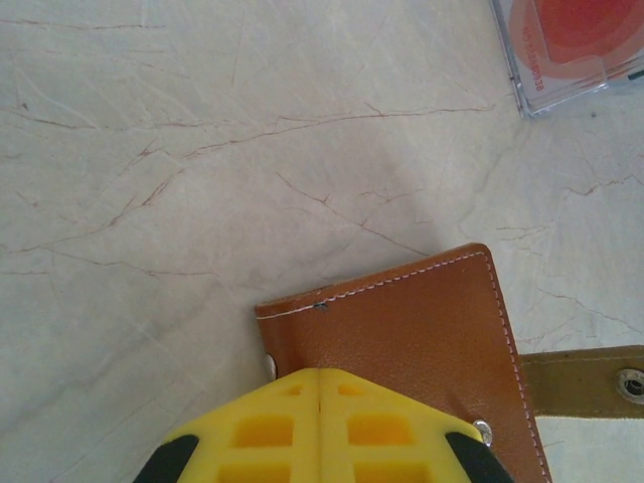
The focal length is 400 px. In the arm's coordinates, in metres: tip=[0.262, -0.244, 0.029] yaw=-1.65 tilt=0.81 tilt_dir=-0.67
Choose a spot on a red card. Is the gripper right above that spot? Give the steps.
Red card: at (574, 30)
Going straight down, the gripper lands at: (292, 384)
Offset right in the image ~ 0.107 m
Offset up in the image ~ 0.127 m
Image right, in the arm's axes = (cos(yaw), sin(yaw)) = (cos(-1.65), sin(-1.65)) = (-0.079, -0.997)
Image up, in the arm's axes = (-sin(yaw), cos(yaw)) = (0.997, -0.079)
Move = offset right * image right + offset up * image up = 0.107 * (-0.079, -0.997) + 0.127 * (0.997, -0.079) = (0.118, -0.117) m
Target = tip + move = (0.262, -0.244) + (0.118, -0.117) = (0.380, -0.361) m
Length of the move = sqrt(0.118**2 + (-0.117)**2) = 0.166 m
Lined up (within 0.02 m)? 0.166 >= 0.02, so no
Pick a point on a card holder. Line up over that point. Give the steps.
Card holder: at (403, 322)
Going straight down, the gripper lands at: (292, 384)
Offset right in the image ~ 0.026 m
Offset up in the image ~ 0.016 m
Image right, in the arm's axes = (cos(yaw), sin(yaw)) = (cos(-1.65), sin(-1.65)) = (-0.079, -0.997)
Image up, in the arm's axes = (-sin(yaw), cos(yaw)) = (0.997, -0.079)
Move = offset right * image right + offset up * image up = 0.026 * (-0.079, -0.997) + 0.016 * (0.997, -0.079) = (0.014, -0.027) m
Target = tip + move = (0.262, -0.244) + (0.014, -0.027) = (0.276, -0.271) m
Length of the move = sqrt(0.014**2 + (-0.027)**2) = 0.030 m
Lined up before the move (within 0.02 m)? 0.030 >= 0.02, so no
